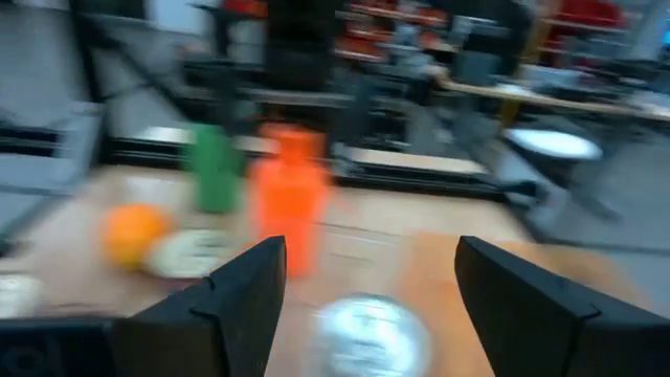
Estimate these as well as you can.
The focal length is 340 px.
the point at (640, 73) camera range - 262.1 centimetres.
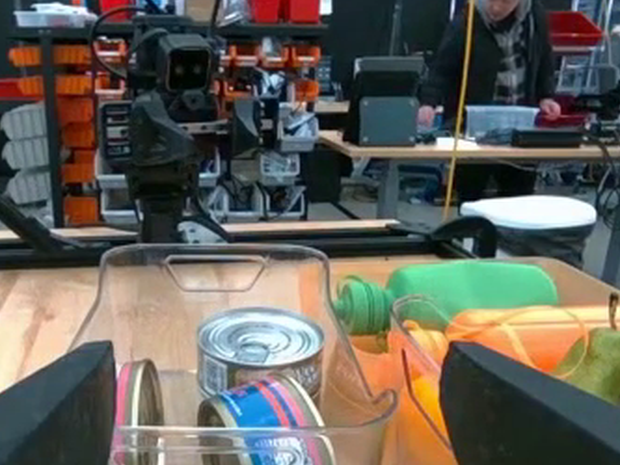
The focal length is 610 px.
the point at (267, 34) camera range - 227.9 centimetres.
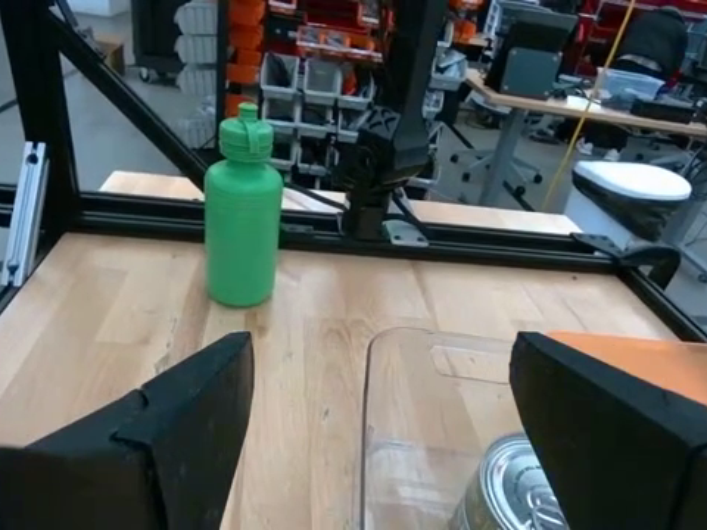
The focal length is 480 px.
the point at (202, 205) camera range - 61.8 centimetres.
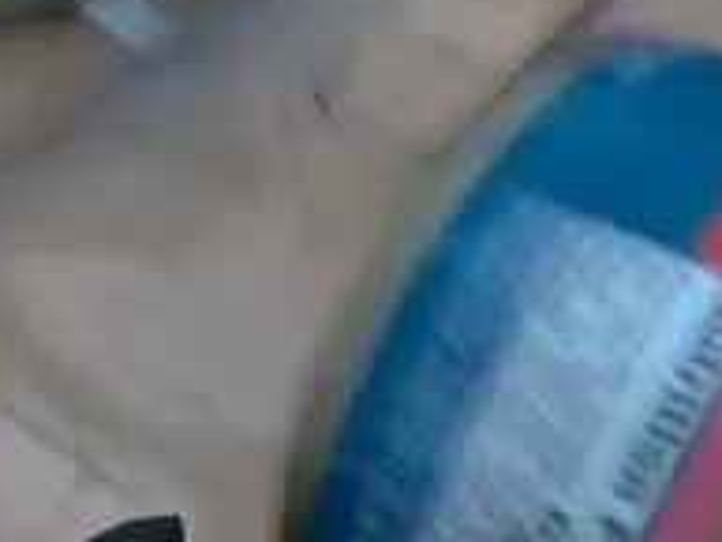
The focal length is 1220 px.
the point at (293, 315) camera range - 19.3 centimetres.
